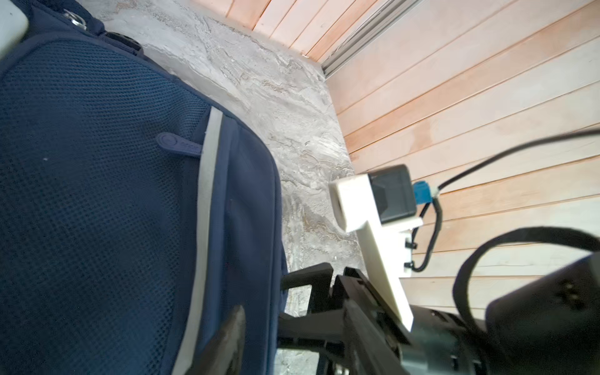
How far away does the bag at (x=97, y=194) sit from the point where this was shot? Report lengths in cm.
12.1 cm, roughly.
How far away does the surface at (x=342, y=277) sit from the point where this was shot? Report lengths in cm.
15.4 cm, roughly.
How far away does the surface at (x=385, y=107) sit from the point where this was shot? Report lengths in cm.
59.4 cm, roughly.
